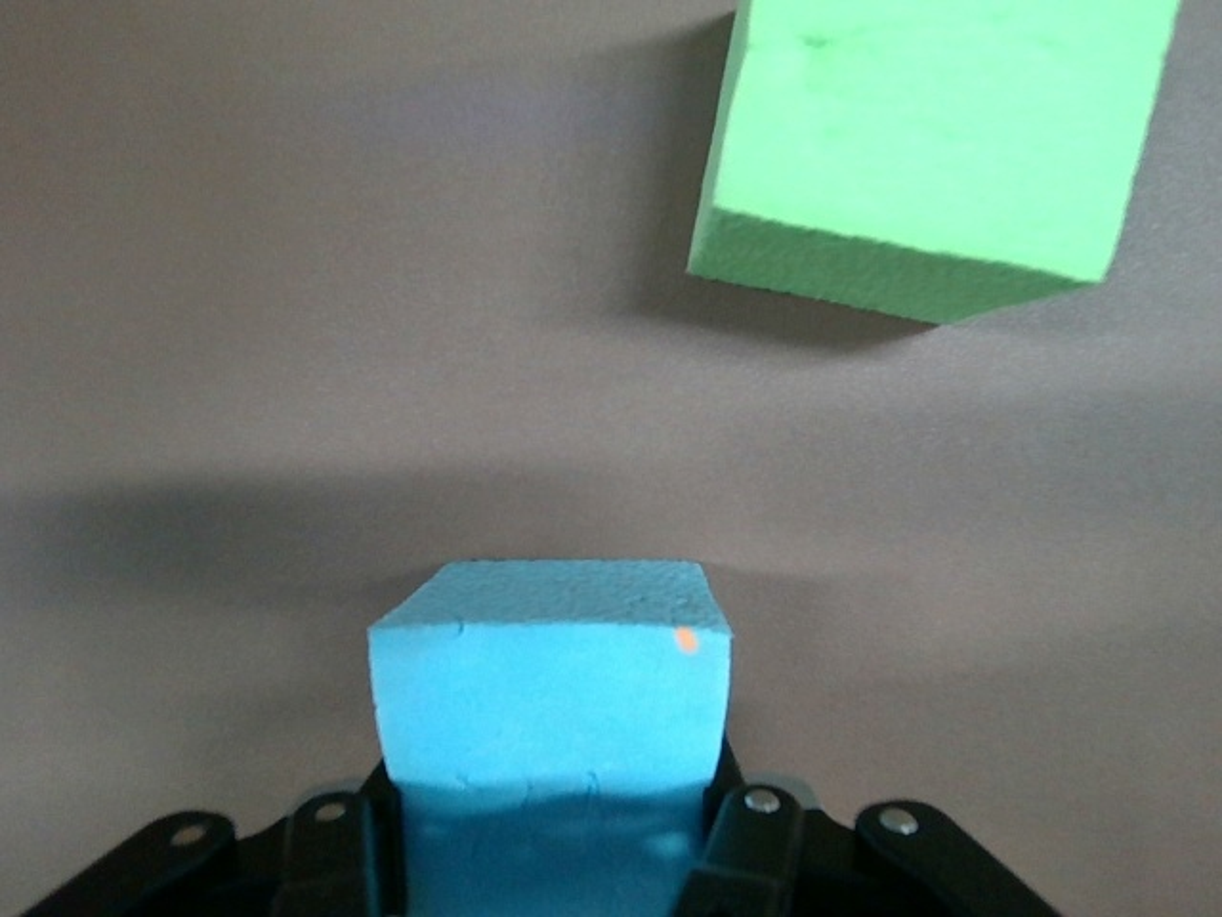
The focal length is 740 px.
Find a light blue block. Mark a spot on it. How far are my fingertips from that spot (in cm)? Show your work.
Where the fingertips would meet: at (566, 730), depth ≈ 16.4 cm
Light blue block: at (554, 692), depth ≈ 11.6 cm
Forward = object depth - fingertip depth = 11.6 - 16.4 = -4.8 cm
Right of the fingertips ≈ 0.1 cm
Down from the fingertips ≈ -2.4 cm
Straight-line distance = √(forward² + right² + down²) = √((-4.8)² + 0.1² + (-2.4)²) = 5.4 cm
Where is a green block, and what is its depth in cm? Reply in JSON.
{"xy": [923, 161], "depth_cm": 10.8}
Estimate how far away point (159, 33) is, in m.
0.17
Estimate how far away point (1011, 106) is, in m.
0.11
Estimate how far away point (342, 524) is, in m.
0.18
